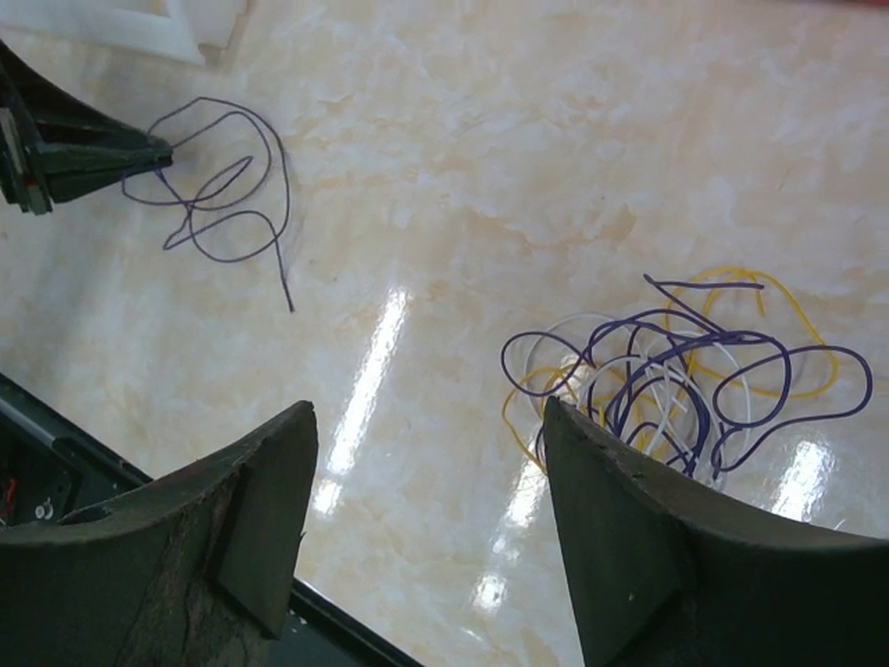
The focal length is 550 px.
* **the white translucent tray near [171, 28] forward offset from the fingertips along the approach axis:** 34.8 cm
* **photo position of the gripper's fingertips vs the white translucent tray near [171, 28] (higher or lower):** lower
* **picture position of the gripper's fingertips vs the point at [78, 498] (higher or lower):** higher
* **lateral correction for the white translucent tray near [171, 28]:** left
